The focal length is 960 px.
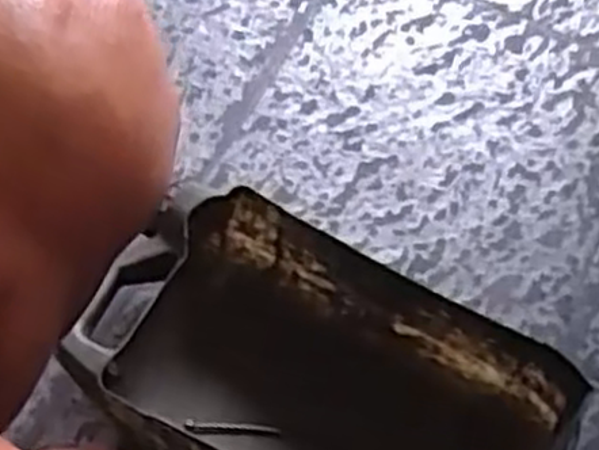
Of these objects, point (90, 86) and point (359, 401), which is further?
point (359, 401)

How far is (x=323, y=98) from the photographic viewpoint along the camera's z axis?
81.0cm

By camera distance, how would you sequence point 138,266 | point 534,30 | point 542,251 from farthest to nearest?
point 534,30, point 542,251, point 138,266

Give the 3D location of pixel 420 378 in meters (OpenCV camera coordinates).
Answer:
(0.087, 0.110, 0.692)

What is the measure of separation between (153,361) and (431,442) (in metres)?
0.201

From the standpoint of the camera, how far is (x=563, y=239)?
2.500 feet

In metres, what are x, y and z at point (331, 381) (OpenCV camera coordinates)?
(0.023, 0.112, 0.687)

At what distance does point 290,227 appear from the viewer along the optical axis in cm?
66.2

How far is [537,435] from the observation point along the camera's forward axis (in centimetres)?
66.8

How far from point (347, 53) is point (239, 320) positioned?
0.270 meters

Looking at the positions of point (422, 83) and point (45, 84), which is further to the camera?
point (422, 83)

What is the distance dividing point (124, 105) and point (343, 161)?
19.85 inches

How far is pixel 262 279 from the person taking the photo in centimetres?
71.4

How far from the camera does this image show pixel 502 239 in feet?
2.489

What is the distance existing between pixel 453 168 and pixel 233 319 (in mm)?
223

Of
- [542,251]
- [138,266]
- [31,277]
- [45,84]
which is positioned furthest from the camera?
[542,251]

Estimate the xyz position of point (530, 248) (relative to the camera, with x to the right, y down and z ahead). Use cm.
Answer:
(17.7, 1.9, 75.7)

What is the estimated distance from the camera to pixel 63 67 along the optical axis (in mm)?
266

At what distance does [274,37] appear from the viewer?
839 millimetres

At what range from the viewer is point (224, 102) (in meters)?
0.803

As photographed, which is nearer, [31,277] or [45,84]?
[45,84]

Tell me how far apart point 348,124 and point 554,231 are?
0.183 metres
